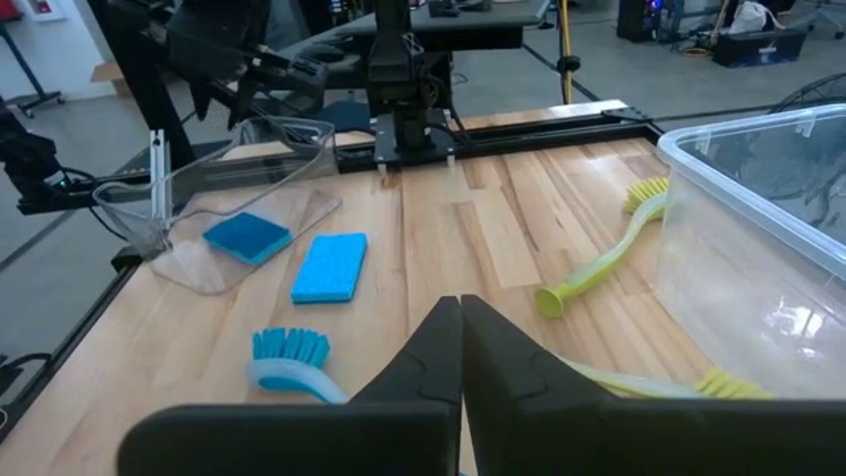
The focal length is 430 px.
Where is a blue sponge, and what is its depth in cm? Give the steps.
Position in the image: (327, 278)
Endpoints: (300, 268), (360, 268)
Apparent size = 360 - 300 = 60 px
Actual size ≈ 6.6 cm
Depth = focal length × actual size / apparent size = 430 × 6.6 / 60 = 47.3 cm
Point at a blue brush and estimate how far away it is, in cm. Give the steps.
Position in the image: (288, 352)
Endpoints: (295, 390), (308, 329)
Apparent size = √((308 - 295)² + (390 - 329)²) = 62 px
Actual size ≈ 5.0 cm
Depth = focal length × actual size / apparent size = 430 × 5.0 / 62 = 34.7 cm
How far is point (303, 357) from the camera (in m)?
0.346
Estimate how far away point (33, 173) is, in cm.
65.7
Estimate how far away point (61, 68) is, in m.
4.646
